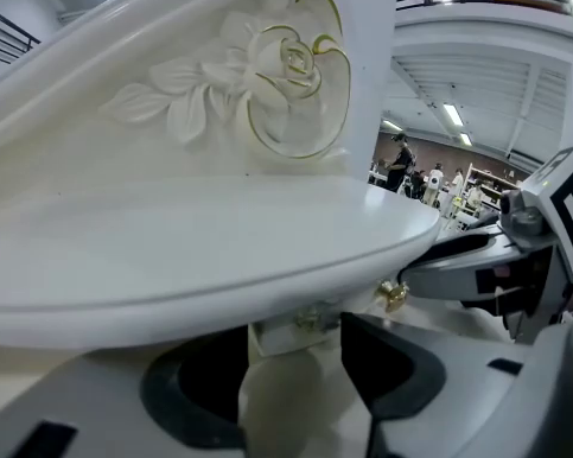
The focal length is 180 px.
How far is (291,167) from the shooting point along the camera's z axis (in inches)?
6.92

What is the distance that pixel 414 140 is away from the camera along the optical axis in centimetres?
427.0

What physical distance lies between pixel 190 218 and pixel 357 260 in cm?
6.9

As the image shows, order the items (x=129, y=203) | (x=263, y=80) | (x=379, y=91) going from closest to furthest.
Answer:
(x=129, y=203)
(x=263, y=80)
(x=379, y=91)

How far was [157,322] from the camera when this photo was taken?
33 millimetres

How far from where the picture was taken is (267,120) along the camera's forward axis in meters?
0.140

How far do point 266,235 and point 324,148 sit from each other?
15.3 cm

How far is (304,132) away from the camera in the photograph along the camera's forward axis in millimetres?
166

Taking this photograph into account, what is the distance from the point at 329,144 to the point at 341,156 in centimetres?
3.1

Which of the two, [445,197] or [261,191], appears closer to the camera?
[261,191]

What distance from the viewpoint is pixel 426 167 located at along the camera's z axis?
402.8 cm

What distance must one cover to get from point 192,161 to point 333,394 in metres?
0.193

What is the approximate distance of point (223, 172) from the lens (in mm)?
145

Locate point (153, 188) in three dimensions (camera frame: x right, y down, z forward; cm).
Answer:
(-8.8, -2.7, 10.2)

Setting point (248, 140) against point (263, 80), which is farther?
point (248, 140)

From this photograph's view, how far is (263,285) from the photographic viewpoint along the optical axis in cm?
4.6

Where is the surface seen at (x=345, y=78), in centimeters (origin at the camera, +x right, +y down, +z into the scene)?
(6.1, -16.1, 15.2)

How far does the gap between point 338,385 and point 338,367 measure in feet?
0.043

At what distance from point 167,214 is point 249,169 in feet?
0.322

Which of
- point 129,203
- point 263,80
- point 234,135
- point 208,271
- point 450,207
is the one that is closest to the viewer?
point 208,271

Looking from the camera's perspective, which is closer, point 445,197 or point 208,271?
point 208,271

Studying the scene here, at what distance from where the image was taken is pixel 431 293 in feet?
0.360

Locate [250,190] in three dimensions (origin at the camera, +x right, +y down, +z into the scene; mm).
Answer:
(-24, -26, 117)
